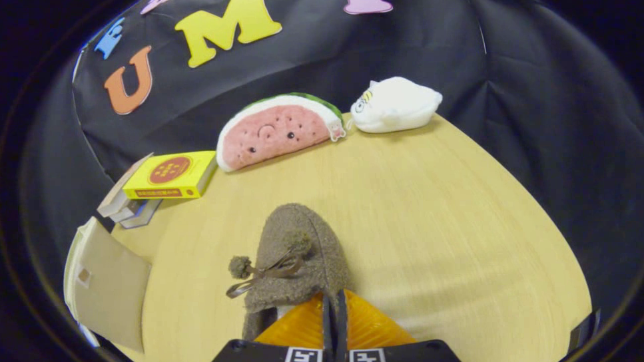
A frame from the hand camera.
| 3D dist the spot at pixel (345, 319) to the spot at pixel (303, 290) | 0.041 m |
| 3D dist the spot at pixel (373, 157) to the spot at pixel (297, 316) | 0.336 m |
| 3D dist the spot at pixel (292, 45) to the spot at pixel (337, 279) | 0.739 m |
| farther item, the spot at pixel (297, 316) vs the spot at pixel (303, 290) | The spot at pixel (303, 290) |
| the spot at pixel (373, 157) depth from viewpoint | 0.384 m |
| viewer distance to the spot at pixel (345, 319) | 0.091 m |
